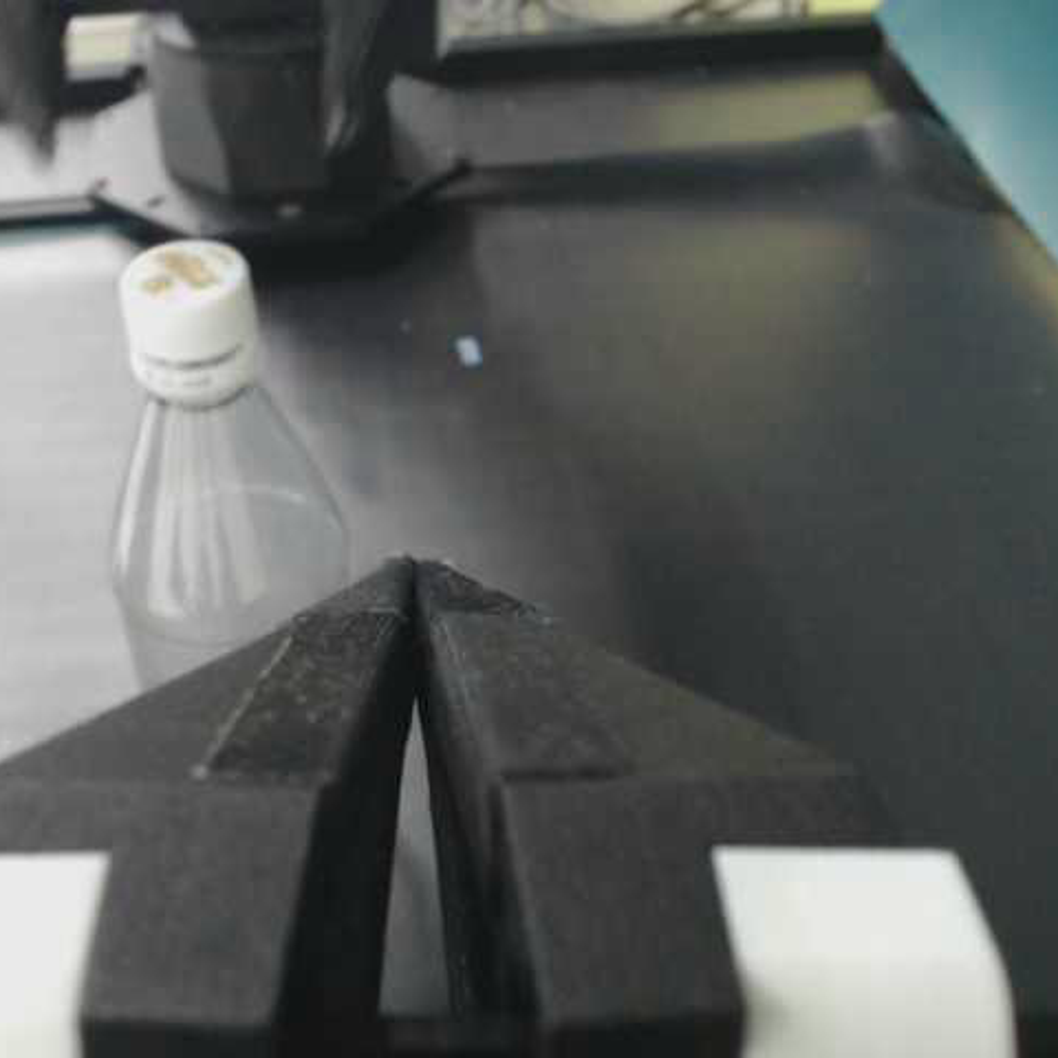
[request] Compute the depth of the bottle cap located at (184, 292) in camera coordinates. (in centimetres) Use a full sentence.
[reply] The bottle cap located at (184, 292) has a depth from the camera of 35.1 centimetres.
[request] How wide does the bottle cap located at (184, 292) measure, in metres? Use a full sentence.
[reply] The width of the bottle cap located at (184, 292) is 0.032 metres.
